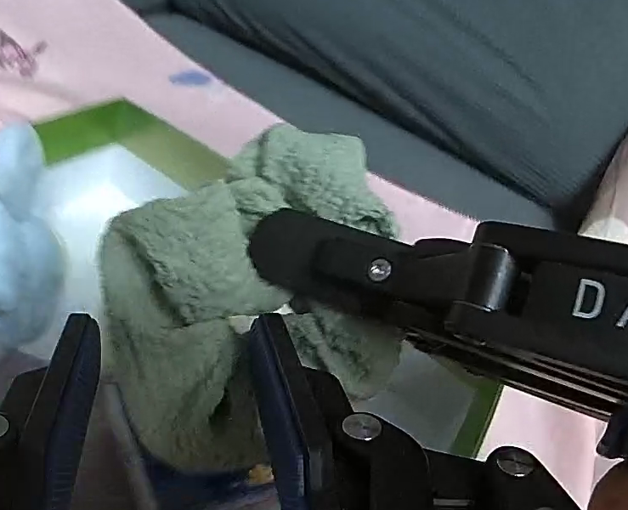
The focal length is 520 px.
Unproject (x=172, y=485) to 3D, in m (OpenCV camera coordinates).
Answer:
(-0.039, 0.070, 0.143)

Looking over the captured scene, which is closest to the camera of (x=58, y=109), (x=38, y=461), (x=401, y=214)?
(x=38, y=461)

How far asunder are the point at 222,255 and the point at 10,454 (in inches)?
2.67

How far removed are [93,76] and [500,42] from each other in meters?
0.459

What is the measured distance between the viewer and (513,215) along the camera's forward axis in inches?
22.14

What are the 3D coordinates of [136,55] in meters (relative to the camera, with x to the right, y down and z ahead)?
(-0.173, -0.201, 0.477)

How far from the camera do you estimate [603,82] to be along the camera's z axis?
542mm

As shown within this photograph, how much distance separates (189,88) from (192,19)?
29.3 cm

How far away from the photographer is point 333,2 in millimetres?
596

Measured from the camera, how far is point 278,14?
61.9 centimetres

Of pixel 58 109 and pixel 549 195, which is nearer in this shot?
pixel 58 109

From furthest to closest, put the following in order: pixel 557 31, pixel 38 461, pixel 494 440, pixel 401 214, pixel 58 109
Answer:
pixel 557 31 > pixel 401 214 > pixel 58 109 > pixel 494 440 > pixel 38 461

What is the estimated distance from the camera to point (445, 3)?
572 mm

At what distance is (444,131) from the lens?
600 mm

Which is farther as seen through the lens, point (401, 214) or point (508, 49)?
point (508, 49)

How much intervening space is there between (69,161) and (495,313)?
28.6 cm

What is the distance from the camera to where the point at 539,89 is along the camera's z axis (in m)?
0.556

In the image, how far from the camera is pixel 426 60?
1.896 ft

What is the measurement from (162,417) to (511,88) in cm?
56.6

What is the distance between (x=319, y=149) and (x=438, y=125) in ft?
1.603

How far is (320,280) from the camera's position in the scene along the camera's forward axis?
0.117 m

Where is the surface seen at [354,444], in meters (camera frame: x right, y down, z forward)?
(0.007, 0.029, 0.078)

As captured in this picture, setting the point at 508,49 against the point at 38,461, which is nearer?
the point at 38,461
